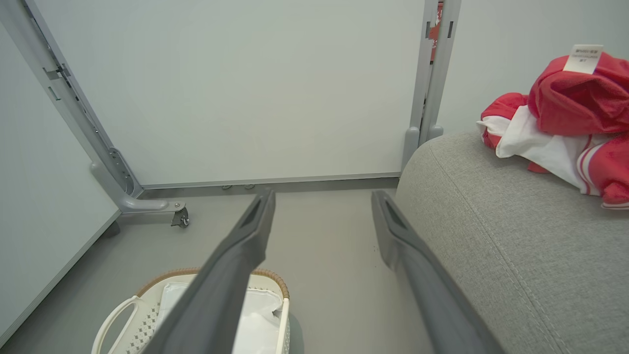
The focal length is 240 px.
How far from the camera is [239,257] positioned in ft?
0.254

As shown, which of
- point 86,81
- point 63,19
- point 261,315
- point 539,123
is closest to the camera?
point 539,123

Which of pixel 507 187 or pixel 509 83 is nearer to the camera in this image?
pixel 507 187

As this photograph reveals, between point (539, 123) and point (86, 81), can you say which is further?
point (86, 81)

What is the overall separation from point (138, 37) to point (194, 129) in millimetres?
272

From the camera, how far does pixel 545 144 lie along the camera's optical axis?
0.287 meters

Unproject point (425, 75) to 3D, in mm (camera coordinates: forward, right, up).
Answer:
(648, 301, 271)

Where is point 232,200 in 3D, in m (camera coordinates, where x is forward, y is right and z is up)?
(0.898, -0.302, -0.089)

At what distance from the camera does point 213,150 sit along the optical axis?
800 mm

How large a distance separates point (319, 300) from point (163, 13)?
0.788 meters

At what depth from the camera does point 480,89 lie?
65.6cm

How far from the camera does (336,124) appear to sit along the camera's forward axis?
0.730 meters

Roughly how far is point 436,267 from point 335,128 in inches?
27.16

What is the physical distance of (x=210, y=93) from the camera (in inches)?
27.30

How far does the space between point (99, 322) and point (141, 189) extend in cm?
48.2

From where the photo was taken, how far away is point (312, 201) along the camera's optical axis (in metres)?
0.846

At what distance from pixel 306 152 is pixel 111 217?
0.656m

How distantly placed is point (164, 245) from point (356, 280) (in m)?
0.596

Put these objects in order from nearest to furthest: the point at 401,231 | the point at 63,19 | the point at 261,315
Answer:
the point at 401,231 → the point at 261,315 → the point at 63,19

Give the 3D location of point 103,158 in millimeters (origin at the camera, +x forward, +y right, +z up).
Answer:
(771, -686, 59)

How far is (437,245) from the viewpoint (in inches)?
13.07

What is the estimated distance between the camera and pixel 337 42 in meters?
0.608

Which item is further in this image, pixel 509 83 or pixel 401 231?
pixel 509 83
